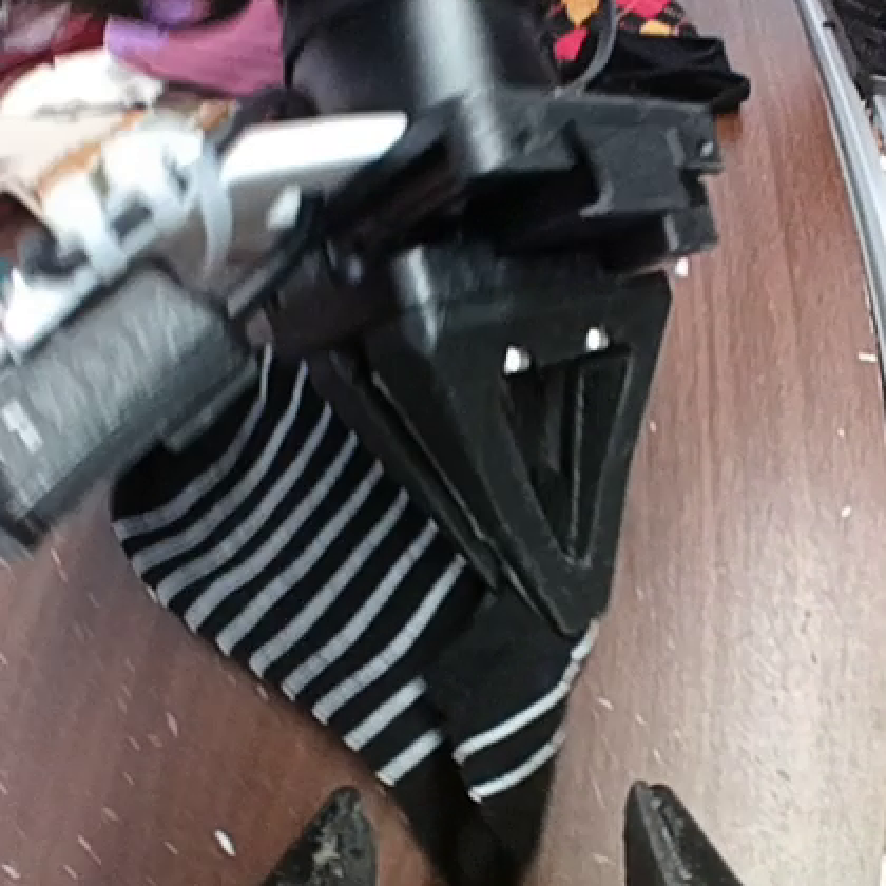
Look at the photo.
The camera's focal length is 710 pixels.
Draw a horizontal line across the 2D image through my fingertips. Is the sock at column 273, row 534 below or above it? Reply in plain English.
The sock at column 273, row 534 appears above the fingertips in the 2D image.
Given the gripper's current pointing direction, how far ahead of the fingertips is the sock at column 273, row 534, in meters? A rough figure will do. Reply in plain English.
Along the gripper's pointing direction, the sock at column 273, row 534 lies ahead of the fingertips by 0.09m.
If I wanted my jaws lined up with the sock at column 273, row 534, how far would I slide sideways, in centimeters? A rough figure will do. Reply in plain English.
The TCP must translate sideways to align with the sock at column 273, row 534, by 6cm left.
